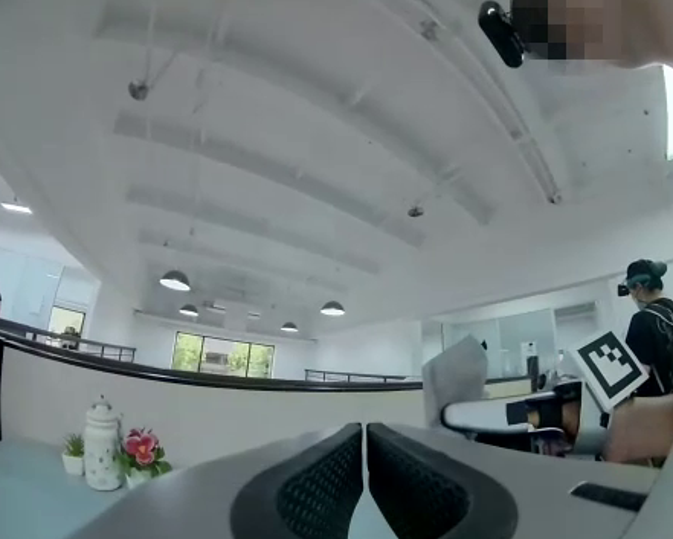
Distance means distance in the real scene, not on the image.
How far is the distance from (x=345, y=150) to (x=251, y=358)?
531.6 cm

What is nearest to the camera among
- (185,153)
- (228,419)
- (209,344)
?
(228,419)

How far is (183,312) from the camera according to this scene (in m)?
5.296

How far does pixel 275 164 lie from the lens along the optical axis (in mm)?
3224

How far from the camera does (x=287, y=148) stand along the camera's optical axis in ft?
9.708

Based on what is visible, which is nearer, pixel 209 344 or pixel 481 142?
pixel 481 142

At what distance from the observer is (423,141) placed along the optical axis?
2.528 m

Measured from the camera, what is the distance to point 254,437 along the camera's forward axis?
56.2cm

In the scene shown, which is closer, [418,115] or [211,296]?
[418,115]

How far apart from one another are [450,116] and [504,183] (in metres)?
1.311

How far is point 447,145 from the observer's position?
249.0 cm

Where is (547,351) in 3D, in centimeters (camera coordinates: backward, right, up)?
(-308.3, 392.0, -138.7)

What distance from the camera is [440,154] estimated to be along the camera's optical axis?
2.644m

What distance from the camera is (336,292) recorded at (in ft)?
20.386

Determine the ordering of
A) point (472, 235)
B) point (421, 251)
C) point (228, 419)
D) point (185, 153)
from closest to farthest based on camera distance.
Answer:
point (228, 419), point (185, 153), point (472, 235), point (421, 251)

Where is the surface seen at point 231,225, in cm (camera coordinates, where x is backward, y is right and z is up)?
(-413.7, -192.3, 84.6)

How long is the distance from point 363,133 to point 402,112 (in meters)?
0.477

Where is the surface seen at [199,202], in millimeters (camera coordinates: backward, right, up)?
(-3812, -2397, 1233)

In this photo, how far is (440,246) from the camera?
4.309m

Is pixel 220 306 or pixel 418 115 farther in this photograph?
pixel 220 306

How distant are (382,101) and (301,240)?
299.2 cm

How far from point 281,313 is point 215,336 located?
75.07 inches

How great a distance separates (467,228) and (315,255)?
3076mm
